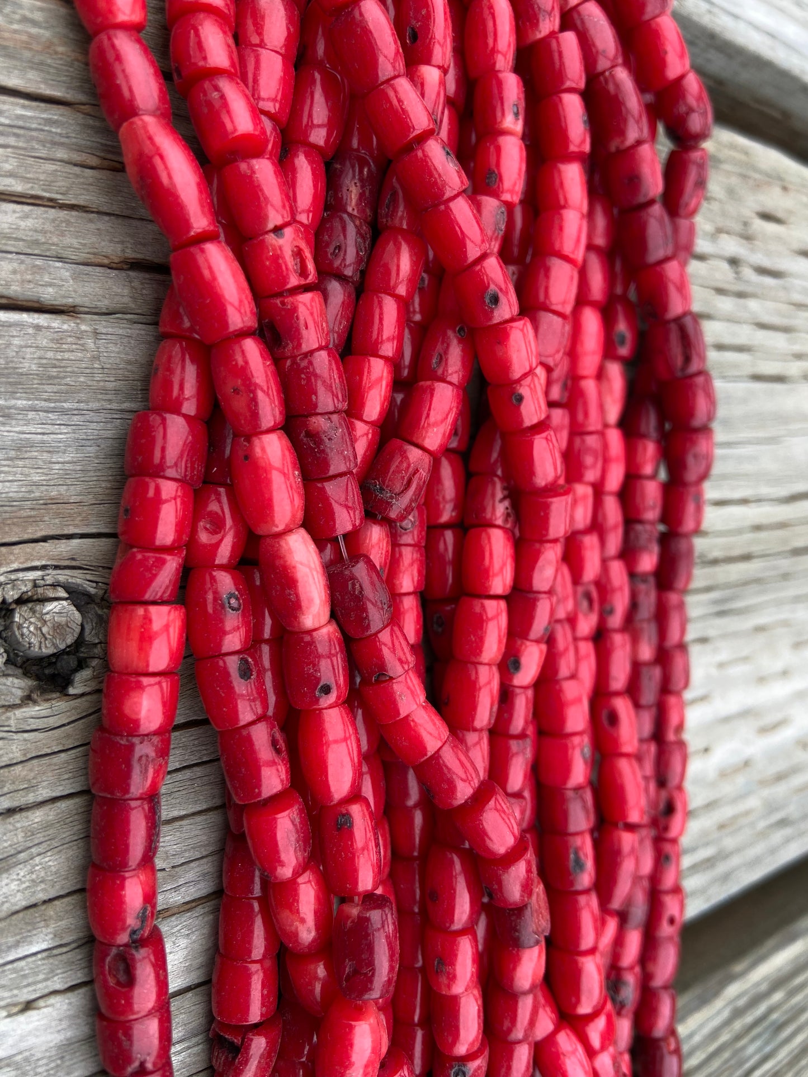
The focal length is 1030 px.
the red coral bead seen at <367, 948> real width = 0.8 centimetres
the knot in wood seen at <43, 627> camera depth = 12.2 centimetres
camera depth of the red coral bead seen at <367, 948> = 12.3 centimetres
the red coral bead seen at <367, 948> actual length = 1.2 centimetres
